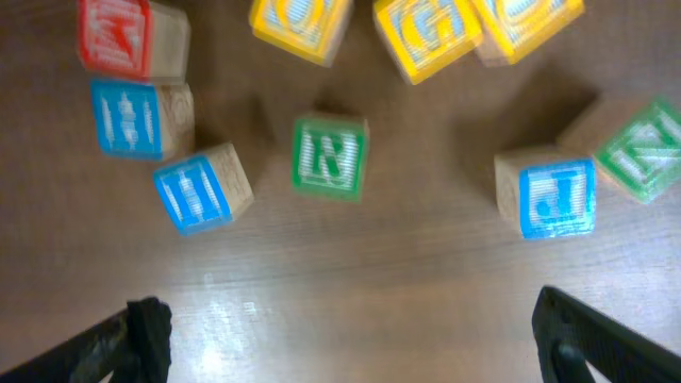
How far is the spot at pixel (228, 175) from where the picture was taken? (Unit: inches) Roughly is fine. Estimated at 7 inches.
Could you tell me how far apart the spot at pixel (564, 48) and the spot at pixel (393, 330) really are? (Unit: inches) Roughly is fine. That's roughly 7 inches.
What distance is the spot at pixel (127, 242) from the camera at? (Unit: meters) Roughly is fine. It's 0.21 meters away.
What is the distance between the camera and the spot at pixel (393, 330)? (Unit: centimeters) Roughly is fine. Approximately 21 centimeters.
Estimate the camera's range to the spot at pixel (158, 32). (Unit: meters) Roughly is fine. Looks like 0.14 meters.
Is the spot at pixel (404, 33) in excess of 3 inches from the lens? Yes.
